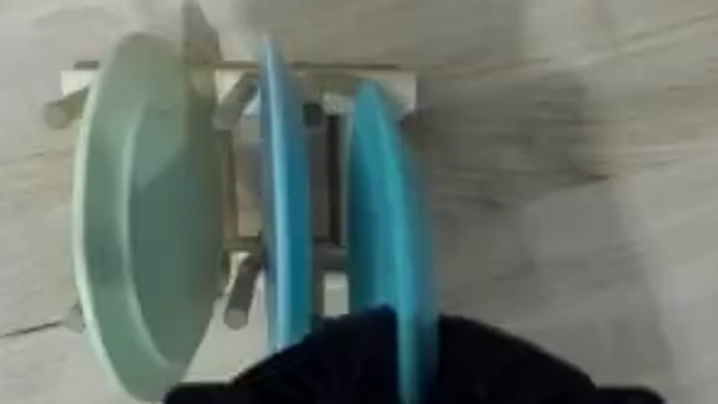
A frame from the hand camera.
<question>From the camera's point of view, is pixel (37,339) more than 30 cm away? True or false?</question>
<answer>true</answer>
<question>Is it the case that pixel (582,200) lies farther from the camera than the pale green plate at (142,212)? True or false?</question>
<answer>true</answer>
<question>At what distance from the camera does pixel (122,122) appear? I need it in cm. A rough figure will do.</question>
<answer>25 cm</answer>
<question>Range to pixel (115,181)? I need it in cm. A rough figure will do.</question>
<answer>24 cm</answer>
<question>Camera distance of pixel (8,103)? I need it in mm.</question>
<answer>340 mm</answer>
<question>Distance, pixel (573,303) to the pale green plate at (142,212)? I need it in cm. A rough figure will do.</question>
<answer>19 cm</answer>
